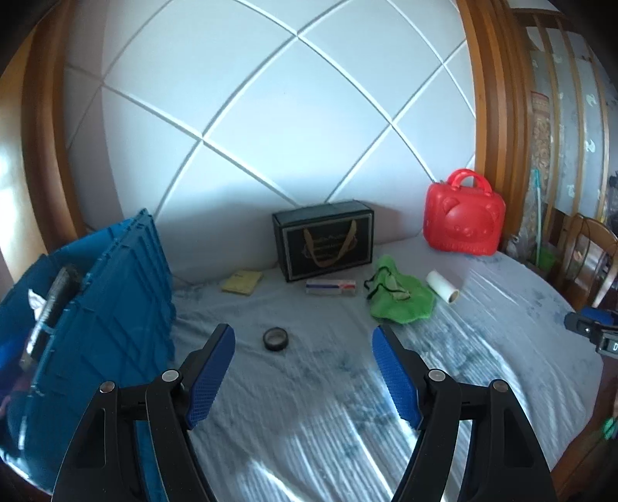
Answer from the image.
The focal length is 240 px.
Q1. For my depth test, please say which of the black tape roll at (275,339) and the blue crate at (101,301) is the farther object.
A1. the black tape roll

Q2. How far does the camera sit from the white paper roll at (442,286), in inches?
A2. about 21.9 in

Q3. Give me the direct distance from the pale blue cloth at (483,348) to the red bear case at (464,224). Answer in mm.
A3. about 424 mm

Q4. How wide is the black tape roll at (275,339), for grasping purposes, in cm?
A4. about 5.5 cm

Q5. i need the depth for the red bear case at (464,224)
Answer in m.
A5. about 0.652 m

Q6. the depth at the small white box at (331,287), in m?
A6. about 0.629 m

